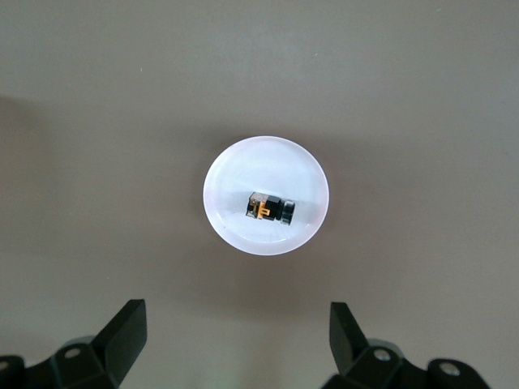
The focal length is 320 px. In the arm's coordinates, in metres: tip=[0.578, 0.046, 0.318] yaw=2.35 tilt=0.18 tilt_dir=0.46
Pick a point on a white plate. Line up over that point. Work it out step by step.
White plate: pixel (269, 165)
Where the gripper would land: (263, 176)
Error right in the picture ~ 0.009 m
Error up in the picture ~ 0.016 m
Picture right, in the arm's axes = (cos(yaw), sin(yaw)) = (cos(2.35), sin(2.35)) = (-0.703, 0.711)
Picture up, in the arm's axes = (-sin(yaw), cos(yaw)) = (-0.711, -0.703)
Move = error right * picture right + error up * picture up = 0.009 * (-0.703, 0.711) + 0.016 * (-0.711, -0.703) = (-0.018, -0.005) m
Goal = tip + move = (0.578, 0.046) + (-0.018, -0.005) = (0.560, 0.041) m
Length of the move = sqrt((-0.018)**2 + (-0.005)**2) = 0.019 m
Lined up already (within 0.02 m)? 0.019 < 0.02, so yes
